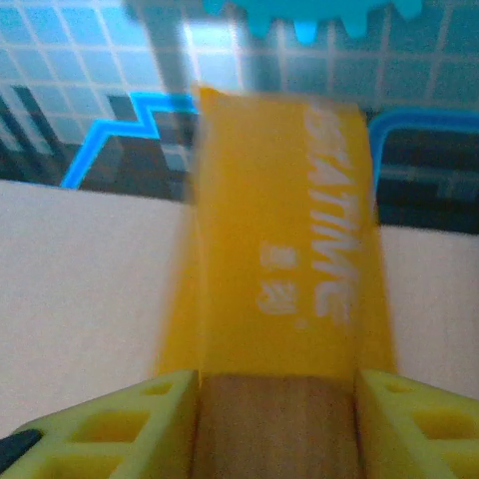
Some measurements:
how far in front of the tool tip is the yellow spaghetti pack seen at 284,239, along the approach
43 millimetres

